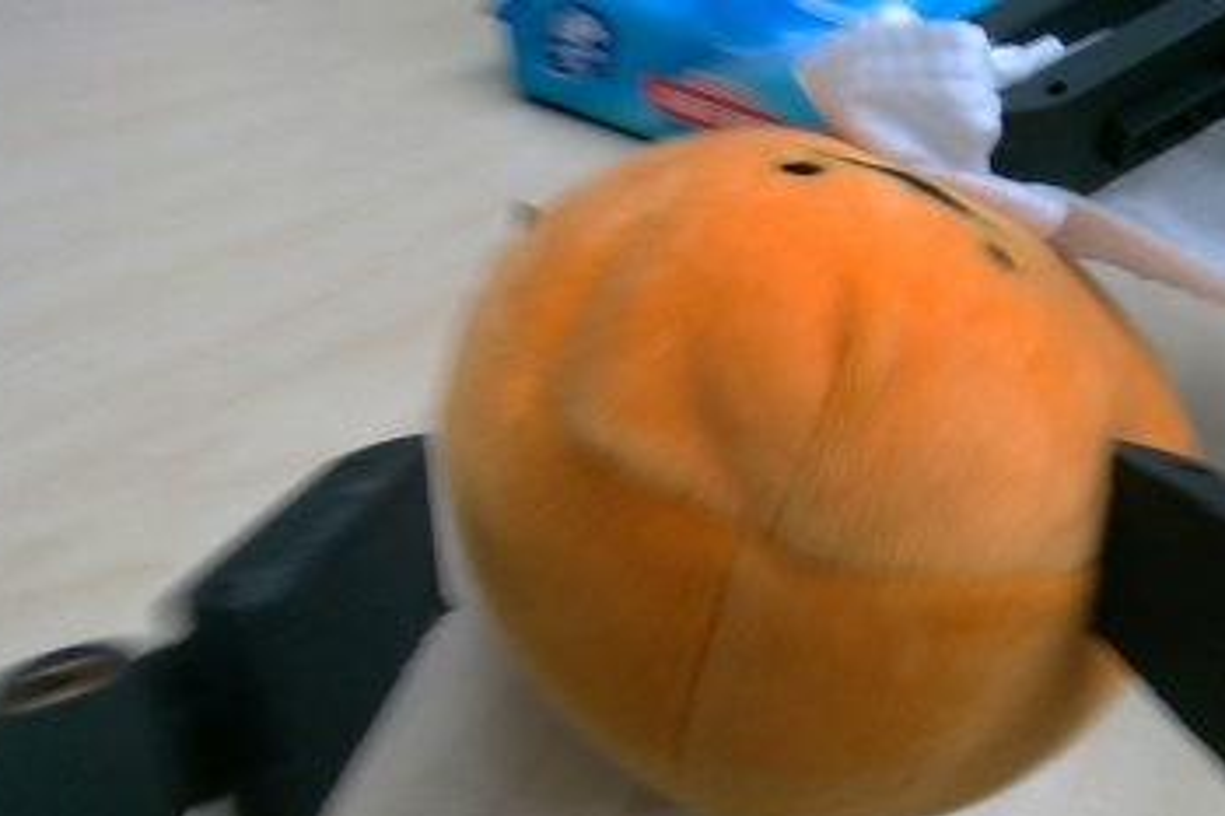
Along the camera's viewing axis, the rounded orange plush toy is 8.2 centimeters out.
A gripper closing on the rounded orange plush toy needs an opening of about 7.6 centimeters.
